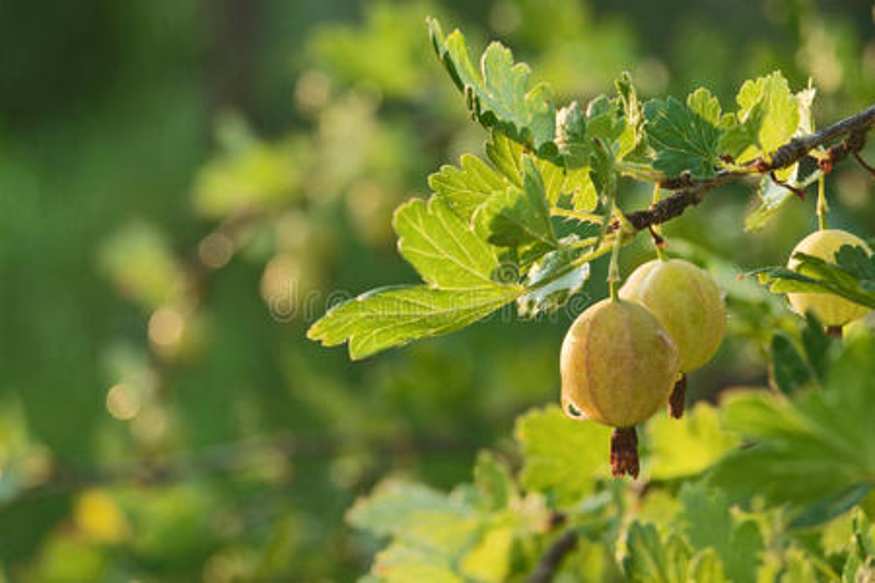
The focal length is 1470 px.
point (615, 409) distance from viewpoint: 8 inches
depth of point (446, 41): 9 inches
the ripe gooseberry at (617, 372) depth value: 8 inches
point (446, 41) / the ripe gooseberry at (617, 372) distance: 2 inches
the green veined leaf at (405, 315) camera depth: 9 inches
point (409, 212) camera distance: 9 inches
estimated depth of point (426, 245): 9 inches
